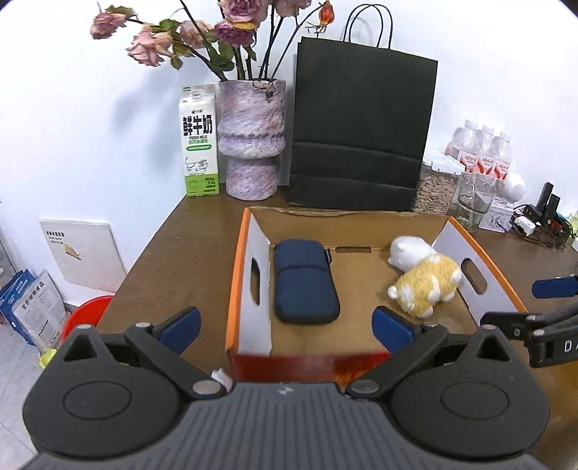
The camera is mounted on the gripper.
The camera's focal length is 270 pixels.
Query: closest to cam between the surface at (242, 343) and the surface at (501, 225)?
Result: the surface at (242, 343)
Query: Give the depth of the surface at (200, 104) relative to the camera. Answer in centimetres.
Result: 45.0 cm
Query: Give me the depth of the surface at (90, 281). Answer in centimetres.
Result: 89.5 cm
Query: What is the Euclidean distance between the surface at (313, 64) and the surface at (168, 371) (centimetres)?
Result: 48.0 cm
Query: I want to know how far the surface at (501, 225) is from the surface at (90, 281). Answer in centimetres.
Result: 140.0 cm
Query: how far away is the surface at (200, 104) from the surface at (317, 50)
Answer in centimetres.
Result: 23.8 cm
